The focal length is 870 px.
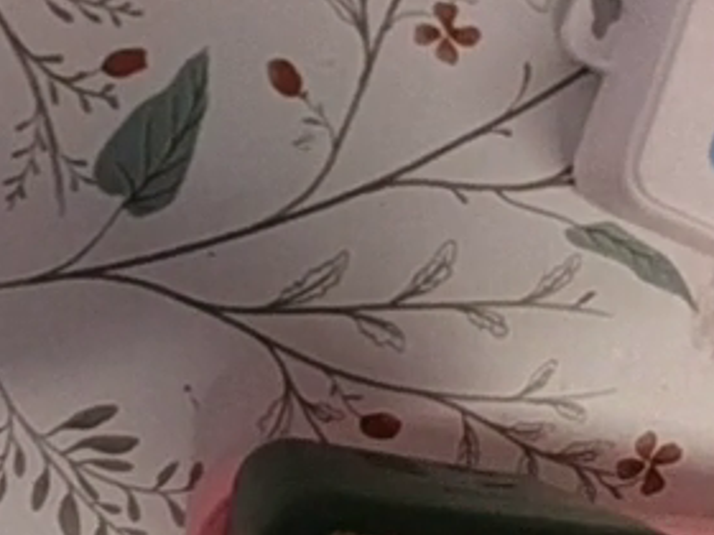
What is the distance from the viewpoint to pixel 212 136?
0.164m

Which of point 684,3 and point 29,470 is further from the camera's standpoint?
point 29,470

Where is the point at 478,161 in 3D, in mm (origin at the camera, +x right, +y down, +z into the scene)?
(24, -21, 171)

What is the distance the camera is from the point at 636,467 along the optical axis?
0.183 m

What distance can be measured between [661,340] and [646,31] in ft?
0.222

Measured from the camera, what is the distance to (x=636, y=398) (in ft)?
0.594

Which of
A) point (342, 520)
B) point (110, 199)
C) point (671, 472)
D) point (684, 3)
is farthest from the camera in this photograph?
point (671, 472)

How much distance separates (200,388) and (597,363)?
3.26 inches

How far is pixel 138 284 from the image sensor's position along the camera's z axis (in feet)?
0.541

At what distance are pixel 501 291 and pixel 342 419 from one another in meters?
0.041

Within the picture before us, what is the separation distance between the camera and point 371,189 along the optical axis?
0.169 metres

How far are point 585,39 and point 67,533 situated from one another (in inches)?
5.74

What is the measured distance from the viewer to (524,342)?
0.176 metres

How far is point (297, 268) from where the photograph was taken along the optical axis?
16.9 centimetres

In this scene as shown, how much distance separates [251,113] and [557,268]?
6.9 centimetres

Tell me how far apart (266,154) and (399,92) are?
1.11 inches

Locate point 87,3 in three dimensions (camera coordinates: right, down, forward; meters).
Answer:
(-0.052, -0.051, 0.157)

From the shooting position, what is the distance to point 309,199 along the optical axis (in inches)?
6.59

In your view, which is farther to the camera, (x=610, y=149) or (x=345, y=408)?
(x=345, y=408)

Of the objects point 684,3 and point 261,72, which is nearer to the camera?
point 684,3

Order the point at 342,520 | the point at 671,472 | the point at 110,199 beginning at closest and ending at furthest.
the point at 342,520 < the point at 110,199 < the point at 671,472

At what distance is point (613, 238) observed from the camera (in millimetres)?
176

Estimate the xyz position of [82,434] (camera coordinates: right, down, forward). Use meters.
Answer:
(-0.055, 0.033, 0.167)
